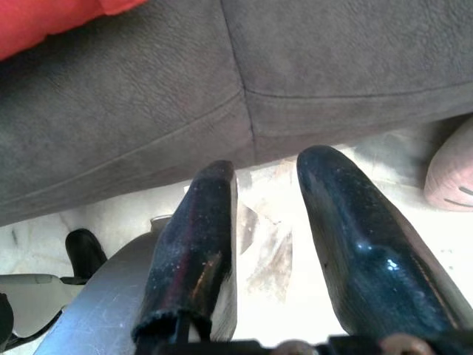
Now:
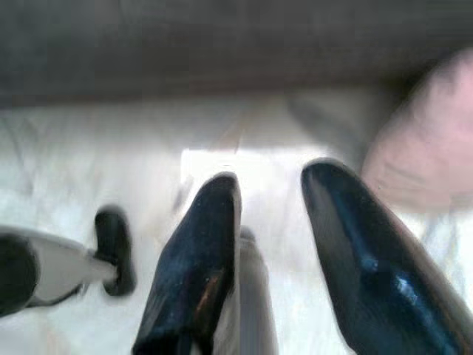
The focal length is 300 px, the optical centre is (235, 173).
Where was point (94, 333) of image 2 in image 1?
out of view
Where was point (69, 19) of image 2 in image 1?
[215, 152]
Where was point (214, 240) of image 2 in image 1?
on the gripper
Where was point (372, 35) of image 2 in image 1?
out of view
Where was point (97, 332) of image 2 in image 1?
out of view
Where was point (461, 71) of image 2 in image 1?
out of view
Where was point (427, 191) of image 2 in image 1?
out of view
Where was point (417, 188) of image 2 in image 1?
out of view
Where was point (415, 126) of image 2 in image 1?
out of view
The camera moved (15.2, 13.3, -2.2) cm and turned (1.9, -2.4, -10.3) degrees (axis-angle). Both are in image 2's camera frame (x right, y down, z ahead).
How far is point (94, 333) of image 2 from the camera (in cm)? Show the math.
In image 1: out of view, so can't triangulate
Estimated depth ≈ 64.3 cm
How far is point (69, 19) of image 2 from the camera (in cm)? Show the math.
In image 1: (215, 152)
Lens distortion: small
With the camera's turn undone = (215, 152) rotated by (-1.9, 2.4, 10.3) degrees = (231, 160)
Shift in x = 231 − 69 = 162 px
Pixels from centre = 231 − 235 = -4 px
Depth = (focal length × move right − pixels from centre × move ahead) / shift = (300 × 15.2 − (-4) × (-2.2)) / 162 = (4560 − 8.8) / 162 = 4551.2 / 162 = 28.1 cm
